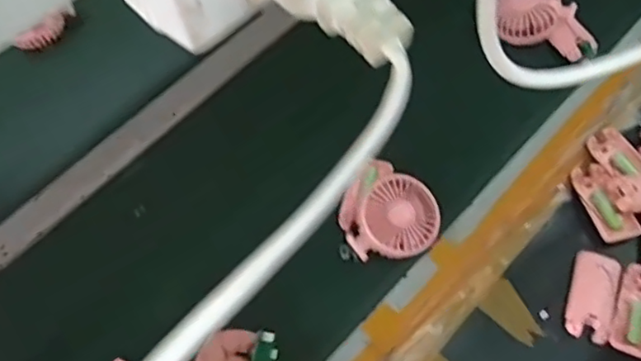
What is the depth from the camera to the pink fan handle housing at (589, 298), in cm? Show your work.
Edges: (597, 252), (579, 338)
Real size parallel to the image plane ~ 9.3 cm
Apparent size = sqrt((597 - 579)**2 + (338 - 252)**2) = 88 px
Focal length ~ 610 px
Depth = focal length * real size / apparent size = 610 * 9.3 / 88 = 64.5 cm
